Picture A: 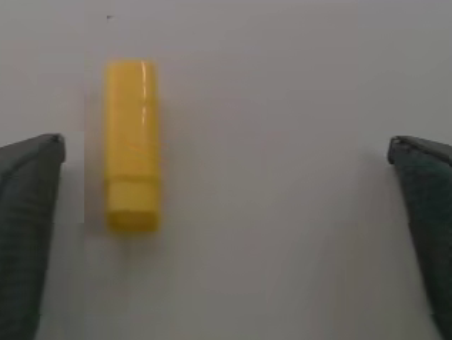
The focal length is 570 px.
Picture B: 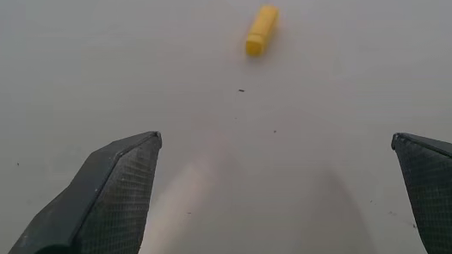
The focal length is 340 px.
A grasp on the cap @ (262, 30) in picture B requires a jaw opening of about 1.0 cm.
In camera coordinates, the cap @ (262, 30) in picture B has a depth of 16.8 cm.
